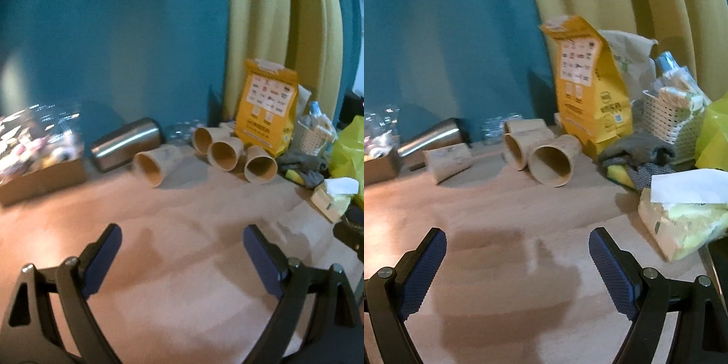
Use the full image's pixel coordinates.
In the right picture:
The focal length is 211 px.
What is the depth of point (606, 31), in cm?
34.3
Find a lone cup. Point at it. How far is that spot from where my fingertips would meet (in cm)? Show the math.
Where the fingertips would meet: pixel (518, 229), depth ≈ 12.9 cm
Lone cup: pixel (449, 162), depth ≈ 38.8 cm
Ahead = object depth − fingertip depth = 38.8 − 12.9 = 25.9 cm
Right of the fingertips ≈ -13.1 cm
Down from the fingertips ≈ -5.5 cm
Distance = √(ahead² + right² + down²) = √(25.9² + (-13.1)² + (-5.5)²) = 29.5 cm
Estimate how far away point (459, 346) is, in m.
0.147
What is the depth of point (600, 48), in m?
0.264
